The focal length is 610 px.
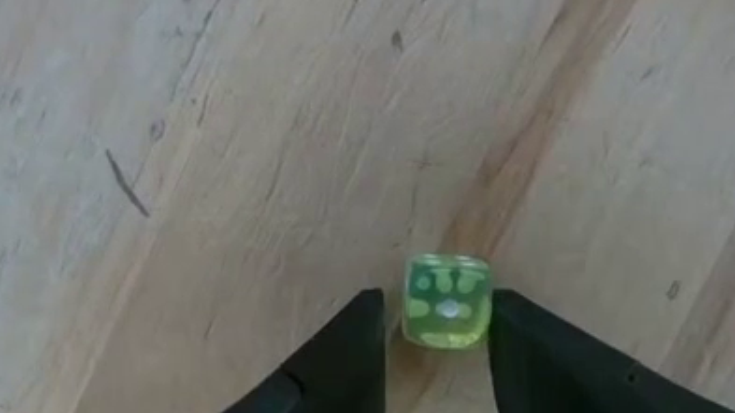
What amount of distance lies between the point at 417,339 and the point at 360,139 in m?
0.036

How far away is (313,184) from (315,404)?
50 mm

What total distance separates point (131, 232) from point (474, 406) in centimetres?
7.0

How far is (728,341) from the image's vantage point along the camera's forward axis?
11.1cm

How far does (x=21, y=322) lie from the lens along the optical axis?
0.110m

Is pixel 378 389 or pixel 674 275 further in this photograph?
pixel 674 275

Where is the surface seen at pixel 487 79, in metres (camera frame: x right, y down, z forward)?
(0.021, -0.022, 0.106)

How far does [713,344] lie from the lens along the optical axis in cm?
11.1

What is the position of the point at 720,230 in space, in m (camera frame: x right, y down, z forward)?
(0.065, 0.004, 0.109)

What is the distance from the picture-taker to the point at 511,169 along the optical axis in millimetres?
108

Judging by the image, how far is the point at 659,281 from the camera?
11.0 centimetres

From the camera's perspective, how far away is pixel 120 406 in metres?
0.111

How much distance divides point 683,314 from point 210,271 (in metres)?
0.087

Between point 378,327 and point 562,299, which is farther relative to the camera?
point 562,299

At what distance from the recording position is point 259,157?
10.7 centimetres

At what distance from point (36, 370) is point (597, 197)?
0.106 metres

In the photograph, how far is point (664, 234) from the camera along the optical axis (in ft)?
0.358

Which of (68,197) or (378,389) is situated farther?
(68,197)

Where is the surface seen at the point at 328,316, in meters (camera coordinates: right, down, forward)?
(-0.007, 0.020, 0.110)

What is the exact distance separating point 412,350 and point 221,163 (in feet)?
0.157

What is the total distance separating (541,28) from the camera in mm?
106
